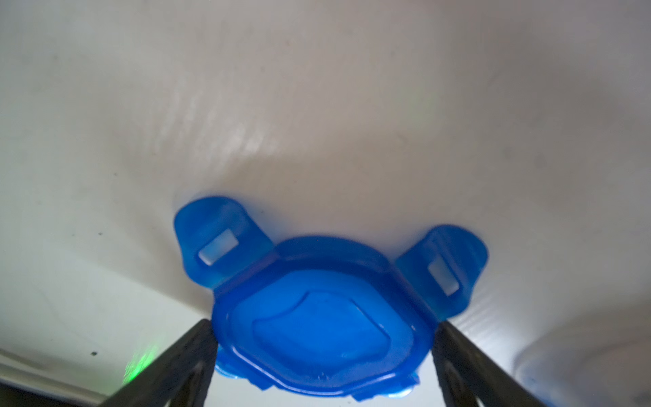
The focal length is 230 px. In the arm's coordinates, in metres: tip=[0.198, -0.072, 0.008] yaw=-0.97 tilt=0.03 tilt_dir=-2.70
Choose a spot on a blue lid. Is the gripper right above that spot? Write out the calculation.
Blue lid: at (326, 318)
Where the gripper would land: (324, 331)
Gap right in the image ≈ 0.001 m
Gap up in the image ≈ 0.016 m
Image right, in the arm's axes = (cos(yaw), sin(yaw)) = (cos(-0.97), sin(-0.97)) = (0.565, -0.825)
Image up, in the arm's axes = (-sin(yaw), cos(yaw)) = (0.825, 0.565)
Move = gap right × image right + gap up × image up = 0.001 × (0.565, -0.825) + 0.016 × (0.825, 0.565) = (0.014, 0.008) m
Target = tip + move = (0.198, -0.072) + (0.014, 0.008) = (0.212, -0.064) m
Length of the move = √(0.014² + 0.008²) = 0.016 m
Lined up (within 0.02 m)? 0.016 < 0.02, so yes
